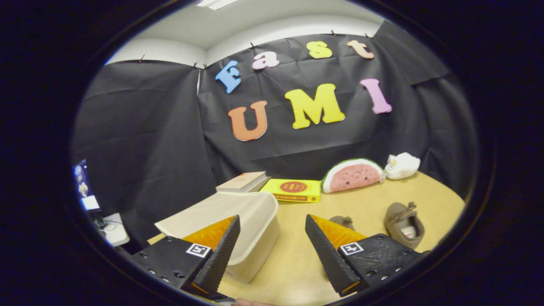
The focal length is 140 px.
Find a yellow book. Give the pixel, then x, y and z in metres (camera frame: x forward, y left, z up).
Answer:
[293, 190], at (0.572, -0.075, -0.174)

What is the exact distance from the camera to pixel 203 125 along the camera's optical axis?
1130 mm

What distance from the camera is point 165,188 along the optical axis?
0.71 meters

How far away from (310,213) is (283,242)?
17.5 cm

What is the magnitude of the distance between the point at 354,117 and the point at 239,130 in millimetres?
861

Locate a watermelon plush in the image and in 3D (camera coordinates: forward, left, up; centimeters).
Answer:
(353, 174), at (52.3, -33.6, -9.7)

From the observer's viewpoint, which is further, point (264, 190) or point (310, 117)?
point (310, 117)

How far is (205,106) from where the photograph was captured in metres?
1.13

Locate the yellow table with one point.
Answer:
(293, 264)

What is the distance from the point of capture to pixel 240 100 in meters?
1.06

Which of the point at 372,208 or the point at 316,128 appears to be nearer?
the point at 372,208

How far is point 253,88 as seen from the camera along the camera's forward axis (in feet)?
3.31

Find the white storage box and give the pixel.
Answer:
[250, 229]

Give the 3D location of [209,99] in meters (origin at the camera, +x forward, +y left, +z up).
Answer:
(1.138, 0.658, 0.635)

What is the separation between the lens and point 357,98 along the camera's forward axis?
735mm

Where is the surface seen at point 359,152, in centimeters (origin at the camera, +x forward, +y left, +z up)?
(78.5, -55.3, 2.3)

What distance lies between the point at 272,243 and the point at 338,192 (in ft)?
1.31

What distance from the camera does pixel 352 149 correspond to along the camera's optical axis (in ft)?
2.62

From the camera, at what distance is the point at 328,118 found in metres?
0.83

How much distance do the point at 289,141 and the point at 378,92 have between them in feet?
2.62

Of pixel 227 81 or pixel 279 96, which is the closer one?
pixel 279 96
